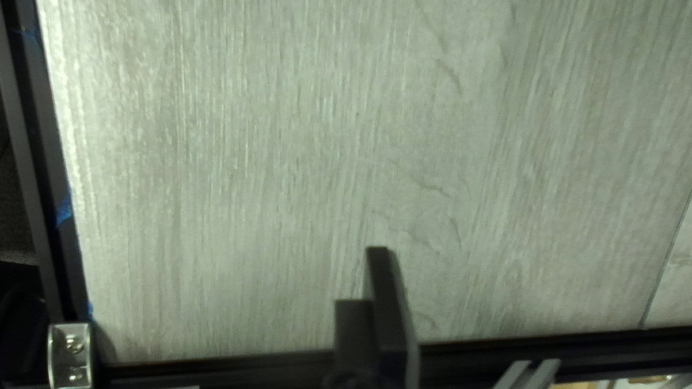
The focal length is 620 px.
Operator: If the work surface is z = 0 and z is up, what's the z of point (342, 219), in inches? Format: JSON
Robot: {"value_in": 0}
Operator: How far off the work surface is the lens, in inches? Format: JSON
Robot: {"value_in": 10}
